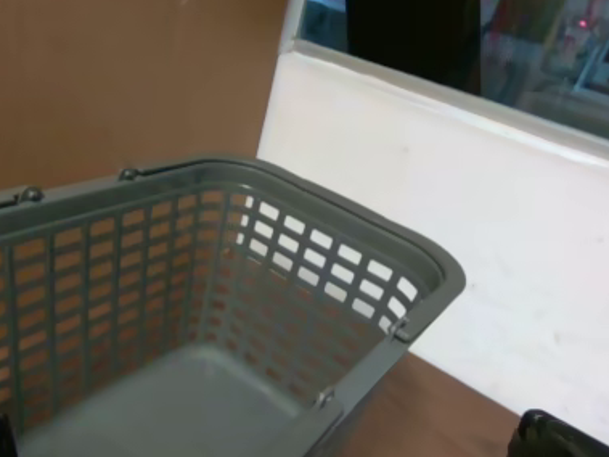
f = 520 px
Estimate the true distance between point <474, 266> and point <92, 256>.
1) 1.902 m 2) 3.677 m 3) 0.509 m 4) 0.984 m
3
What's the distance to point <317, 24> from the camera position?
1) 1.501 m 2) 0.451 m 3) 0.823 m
3
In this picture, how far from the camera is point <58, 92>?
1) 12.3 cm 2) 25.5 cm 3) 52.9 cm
3
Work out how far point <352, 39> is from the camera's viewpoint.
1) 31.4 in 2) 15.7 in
1
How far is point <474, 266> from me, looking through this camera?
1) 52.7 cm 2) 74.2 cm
2
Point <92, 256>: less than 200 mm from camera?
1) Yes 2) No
2
